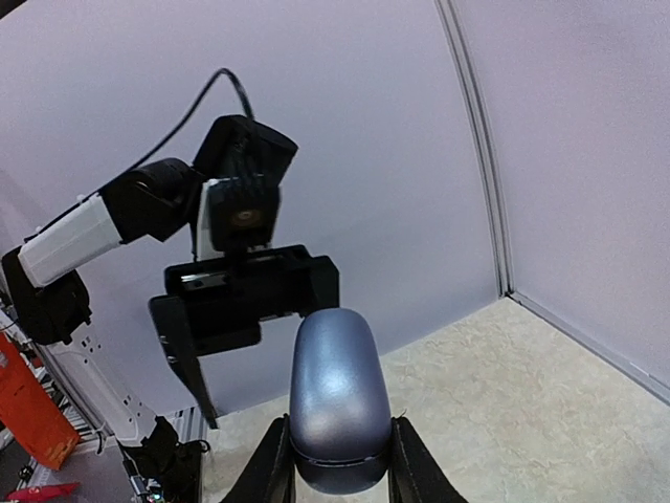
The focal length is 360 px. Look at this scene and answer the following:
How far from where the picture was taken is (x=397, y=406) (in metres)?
0.562

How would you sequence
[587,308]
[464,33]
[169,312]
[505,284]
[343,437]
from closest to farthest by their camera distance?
1. [343,437]
2. [169,312]
3. [587,308]
4. [464,33]
5. [505,284]

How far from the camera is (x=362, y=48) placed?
1.889 feet

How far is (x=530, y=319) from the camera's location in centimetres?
64.1

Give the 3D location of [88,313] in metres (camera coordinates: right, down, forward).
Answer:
(-0.324, 0.083, 0.385)

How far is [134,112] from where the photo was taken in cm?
51.8

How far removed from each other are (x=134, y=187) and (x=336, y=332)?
247mm

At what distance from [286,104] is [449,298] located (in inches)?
20.86

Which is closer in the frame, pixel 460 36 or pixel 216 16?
pixel 216 16

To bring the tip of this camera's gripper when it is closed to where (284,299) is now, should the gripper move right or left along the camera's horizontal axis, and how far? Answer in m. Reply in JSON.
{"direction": "left", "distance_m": 0.037}

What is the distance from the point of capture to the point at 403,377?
0.623 metres

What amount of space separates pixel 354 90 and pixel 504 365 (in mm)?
555

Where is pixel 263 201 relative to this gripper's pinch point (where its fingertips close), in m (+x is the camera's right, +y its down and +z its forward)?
(-0.038, -0.077, 0.085)

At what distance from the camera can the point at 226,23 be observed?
510 mm

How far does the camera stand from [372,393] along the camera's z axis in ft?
0.277

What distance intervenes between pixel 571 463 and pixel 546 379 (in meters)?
0.168

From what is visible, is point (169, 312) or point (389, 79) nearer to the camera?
point (169, 312)

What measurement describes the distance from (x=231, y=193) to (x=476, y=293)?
0.738m

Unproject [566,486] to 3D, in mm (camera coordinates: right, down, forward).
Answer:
(290, 297, 315)

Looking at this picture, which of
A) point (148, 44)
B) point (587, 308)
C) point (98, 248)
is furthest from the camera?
point (587, 308)

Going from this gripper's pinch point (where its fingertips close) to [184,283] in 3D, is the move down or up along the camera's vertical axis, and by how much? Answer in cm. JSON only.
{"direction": "up", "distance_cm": 3.1}

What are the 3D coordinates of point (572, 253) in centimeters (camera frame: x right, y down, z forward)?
(42.0, 0.5, 54.3)

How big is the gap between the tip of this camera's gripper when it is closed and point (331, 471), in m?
0.018

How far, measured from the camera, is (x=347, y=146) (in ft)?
2.045

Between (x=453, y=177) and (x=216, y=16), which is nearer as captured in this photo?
(x=216, y=16)

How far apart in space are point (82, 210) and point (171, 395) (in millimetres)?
558

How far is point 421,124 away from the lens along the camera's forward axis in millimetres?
641
